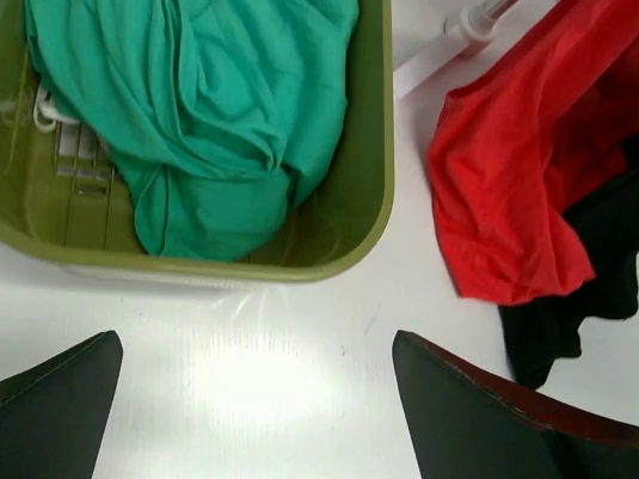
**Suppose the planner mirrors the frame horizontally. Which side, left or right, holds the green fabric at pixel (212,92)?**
right

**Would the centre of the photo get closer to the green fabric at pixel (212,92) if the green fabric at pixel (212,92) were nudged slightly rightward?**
yes

